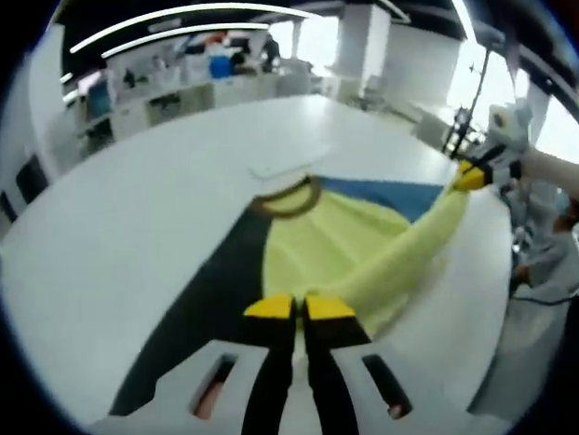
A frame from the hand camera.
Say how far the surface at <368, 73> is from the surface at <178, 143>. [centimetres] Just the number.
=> 428.5
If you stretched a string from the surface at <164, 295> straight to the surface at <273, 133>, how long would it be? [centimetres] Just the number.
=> 51.8
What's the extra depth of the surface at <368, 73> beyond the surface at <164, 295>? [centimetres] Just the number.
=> 288.1
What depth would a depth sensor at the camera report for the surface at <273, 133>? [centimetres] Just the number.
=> 56.6
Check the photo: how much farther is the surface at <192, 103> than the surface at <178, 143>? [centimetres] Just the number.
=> 259.3
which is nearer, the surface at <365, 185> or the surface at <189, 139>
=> surface at <365, 185>
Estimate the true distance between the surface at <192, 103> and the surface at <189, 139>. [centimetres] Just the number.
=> 363.1
